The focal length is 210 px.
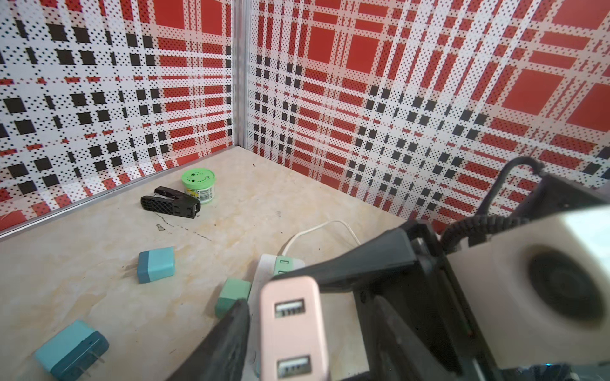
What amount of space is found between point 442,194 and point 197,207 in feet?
2.034

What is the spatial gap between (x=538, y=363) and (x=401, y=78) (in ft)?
1.825

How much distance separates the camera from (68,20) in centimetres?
35.6

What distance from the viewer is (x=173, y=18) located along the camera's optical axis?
0.485 meters

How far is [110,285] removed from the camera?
31.3cm

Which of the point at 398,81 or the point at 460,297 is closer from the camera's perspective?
the point at 460,297

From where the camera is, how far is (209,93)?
64.4 cm

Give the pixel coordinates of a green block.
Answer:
[233,297]

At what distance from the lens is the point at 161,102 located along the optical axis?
1.761 ft

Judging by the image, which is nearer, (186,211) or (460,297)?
(460,297)

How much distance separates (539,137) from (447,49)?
26.5cm

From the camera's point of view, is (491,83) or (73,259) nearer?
(73,259)

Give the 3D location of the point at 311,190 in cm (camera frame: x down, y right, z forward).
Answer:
(0.5, 0.6, 61.3)

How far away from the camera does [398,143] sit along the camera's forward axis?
586 millimetres

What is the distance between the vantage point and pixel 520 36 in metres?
0.412

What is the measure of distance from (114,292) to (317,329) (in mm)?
373

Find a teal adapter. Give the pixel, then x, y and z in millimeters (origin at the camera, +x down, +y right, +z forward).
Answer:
[155, 265], at (108, -232, 321)

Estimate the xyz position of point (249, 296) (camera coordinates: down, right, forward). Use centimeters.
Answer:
(14.6, -8.7, 31.0)

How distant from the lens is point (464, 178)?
1.805ft
